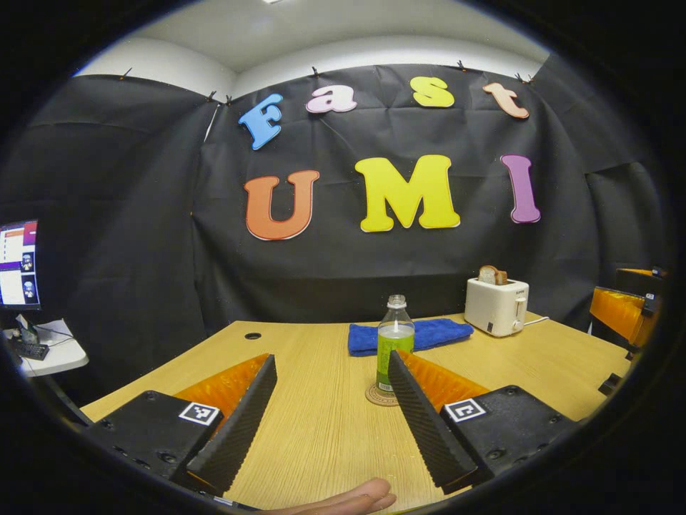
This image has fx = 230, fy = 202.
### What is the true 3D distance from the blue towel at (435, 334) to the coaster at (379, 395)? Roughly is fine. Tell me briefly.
Around 26 centimeters.

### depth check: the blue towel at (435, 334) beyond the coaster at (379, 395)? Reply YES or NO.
YES.

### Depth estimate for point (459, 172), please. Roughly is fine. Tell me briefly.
Depth: 67 centimeters.

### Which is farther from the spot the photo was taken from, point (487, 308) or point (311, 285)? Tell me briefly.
Point (311, 285) is further.

